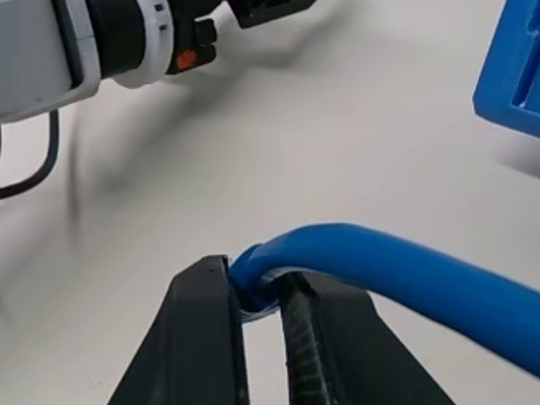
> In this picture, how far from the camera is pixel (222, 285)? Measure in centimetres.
8
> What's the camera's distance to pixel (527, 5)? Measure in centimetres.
19
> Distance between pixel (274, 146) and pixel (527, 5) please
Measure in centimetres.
12
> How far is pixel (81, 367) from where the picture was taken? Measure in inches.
9
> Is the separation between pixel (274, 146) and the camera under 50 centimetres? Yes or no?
Yes.
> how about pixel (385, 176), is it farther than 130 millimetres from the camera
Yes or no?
Yes.
